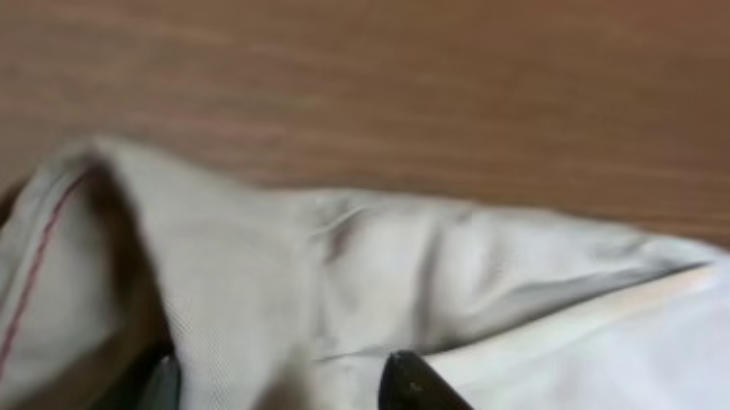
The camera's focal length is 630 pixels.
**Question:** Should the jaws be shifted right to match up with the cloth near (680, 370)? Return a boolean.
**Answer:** True

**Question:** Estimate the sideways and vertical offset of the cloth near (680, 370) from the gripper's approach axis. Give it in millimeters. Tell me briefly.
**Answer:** The gripper should go 128 mm right and 80 mm down.

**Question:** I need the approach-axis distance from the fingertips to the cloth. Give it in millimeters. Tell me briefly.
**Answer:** The cloth is 80 mm ahead.

